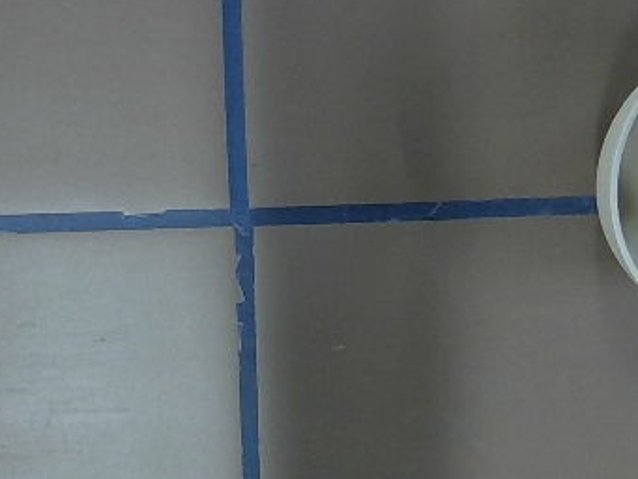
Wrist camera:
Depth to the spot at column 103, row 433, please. About 47.7 centimeters
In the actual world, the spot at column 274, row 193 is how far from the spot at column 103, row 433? About 16.5 centimeters
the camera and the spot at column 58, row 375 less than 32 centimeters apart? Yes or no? No
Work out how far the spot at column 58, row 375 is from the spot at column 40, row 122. About 13.7 centimeters
